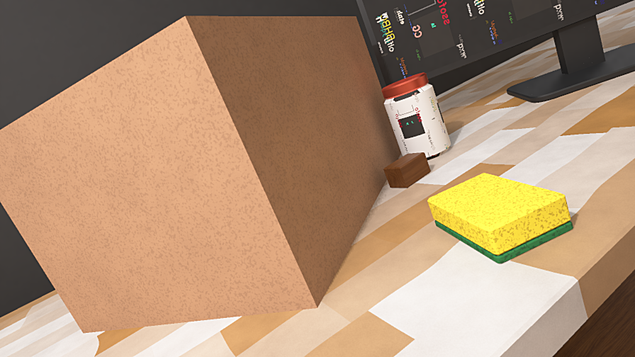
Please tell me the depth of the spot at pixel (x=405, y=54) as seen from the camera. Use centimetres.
~65.9 centimetres.
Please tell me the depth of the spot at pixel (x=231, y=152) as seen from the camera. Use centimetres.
~26.6 centimetres.
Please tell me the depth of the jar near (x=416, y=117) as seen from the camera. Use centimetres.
~50.7 centimetres.
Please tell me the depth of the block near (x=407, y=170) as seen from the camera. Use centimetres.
~45.5 centimetres.
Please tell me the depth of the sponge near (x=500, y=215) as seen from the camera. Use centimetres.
~25.6 centimetres.
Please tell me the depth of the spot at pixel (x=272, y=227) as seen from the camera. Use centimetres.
~27.7 centimetres.
